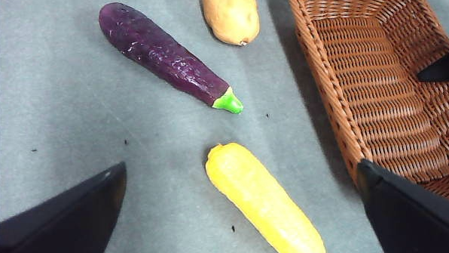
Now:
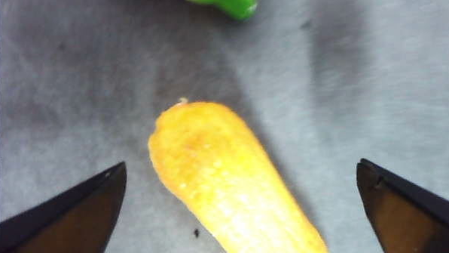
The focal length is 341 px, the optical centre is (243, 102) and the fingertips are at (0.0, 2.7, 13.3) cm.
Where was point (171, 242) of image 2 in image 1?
[220, 235]
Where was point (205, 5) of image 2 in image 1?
[220, 109]
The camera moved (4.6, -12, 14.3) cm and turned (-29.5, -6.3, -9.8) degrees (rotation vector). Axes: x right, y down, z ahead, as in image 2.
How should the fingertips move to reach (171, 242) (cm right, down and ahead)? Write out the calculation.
In image 1: (220, 235)
Lens distortion: small
Corrected for the turn = (220, 235) rotated by (29.5, 6.3, 9.8) degrees = (252, 51)
Disparity in y = 51 - 242 = -191 px
Pixels from centre = 51 - 102 = -51 px
Depth = (focal length * move down - pixels from centre * move ahead) / disparity = (341 * (-12) - (-51) * 14.3) / (-191) = (-4092 - (-729.3)) / (-191) = -3362.7 / (-191) = 17.6 cm
Right of the camera = (x - centre x) * depth / focal length = (171 - 243) * 17.6 / 341 = -3.7 cm
Down from the camera = (y - centre y) * depth / focal length = (242 - 102) * 17.6 / 341 = 7.2 cm
From the fingertips = (right, down, depth) - fingertips = (-3.7, 7.2, 17.6) - (0.0, 2.7, 13.3) = (-3.7, 4.5, 4.3) cm
Is that point where the fingertips would close? no
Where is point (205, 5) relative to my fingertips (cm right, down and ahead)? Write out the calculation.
In image 1: (220, 109)
Lens distortion: small
Corrected for the turn = (220, 109) rotated by (29.5, 6.3, 9.8) degrees = (273, -82)
Disparity in y = -82 - 5 = -87 px
Pixels from centre = -82 - 102 = -184 px
Depth = (focal length * move down - pixels from centre * move ahead) / disparity = (341 * (-12) - (-184) * 14.3) / (-87) = (-4092 - (-2631.2)) / (-87) = -1460.8 / (-87) = 16.8 cm
Right of the camera = (x - centre x) * depth / focal length = (205 - 243) * 16.8 / 341 = -1.9 cm
Down from the camera = (y - centre y) * depth / focal length = (5 - 102) * 16.8 / 341 = -4.8 cm
From the fingertips = (right, down, depth) - fingertips = (-1.9, -4.8, 16.8) - (0.0, 2.7, 13.3) = (-1.9, -7.5, 3.5) cm
Is that point where the fingertips would close? no
